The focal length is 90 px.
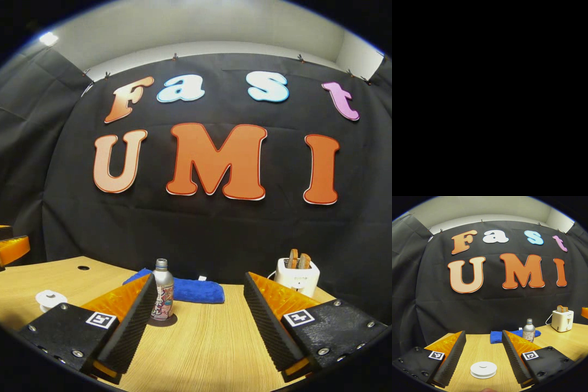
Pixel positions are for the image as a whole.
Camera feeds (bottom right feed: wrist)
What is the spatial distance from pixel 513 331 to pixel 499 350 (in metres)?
0.286

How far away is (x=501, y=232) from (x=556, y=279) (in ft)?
2.418

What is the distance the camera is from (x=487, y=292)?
0.636m

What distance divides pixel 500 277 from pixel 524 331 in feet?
1.485

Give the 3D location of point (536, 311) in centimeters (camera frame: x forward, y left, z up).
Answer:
(61.7, -37.2, -15.3)

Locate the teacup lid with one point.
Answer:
(483, 369)

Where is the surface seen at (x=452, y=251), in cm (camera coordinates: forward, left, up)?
(66.6, 33.9, 44.8)

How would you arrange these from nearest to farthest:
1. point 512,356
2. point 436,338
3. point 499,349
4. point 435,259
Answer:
point 512,356 → point 499,349 → point 436,338 → point 435,259

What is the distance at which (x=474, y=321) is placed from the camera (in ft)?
2.062

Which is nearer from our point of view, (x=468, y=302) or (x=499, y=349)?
(x=499, y=349)

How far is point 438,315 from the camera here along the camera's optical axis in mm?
607

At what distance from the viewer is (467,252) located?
0.661 meters

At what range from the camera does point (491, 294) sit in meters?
0.635

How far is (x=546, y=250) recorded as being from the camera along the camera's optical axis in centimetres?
63.6

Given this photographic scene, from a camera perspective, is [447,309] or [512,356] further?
[447,309]

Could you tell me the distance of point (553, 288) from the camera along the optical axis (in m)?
0.611

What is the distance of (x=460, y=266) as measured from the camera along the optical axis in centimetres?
64.8

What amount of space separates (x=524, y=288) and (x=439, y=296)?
678 mm
